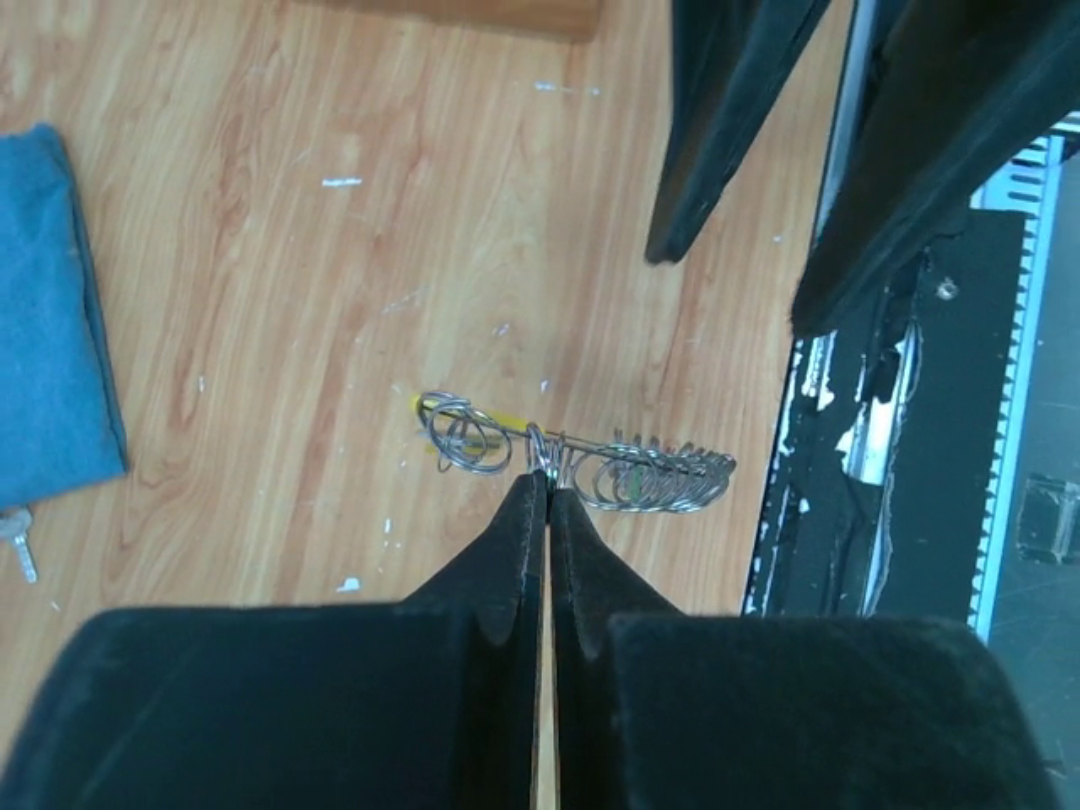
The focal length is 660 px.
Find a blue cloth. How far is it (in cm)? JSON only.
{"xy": [61, 429], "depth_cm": 40.0}
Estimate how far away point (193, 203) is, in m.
0.431
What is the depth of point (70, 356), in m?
0.403
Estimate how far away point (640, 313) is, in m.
0.396
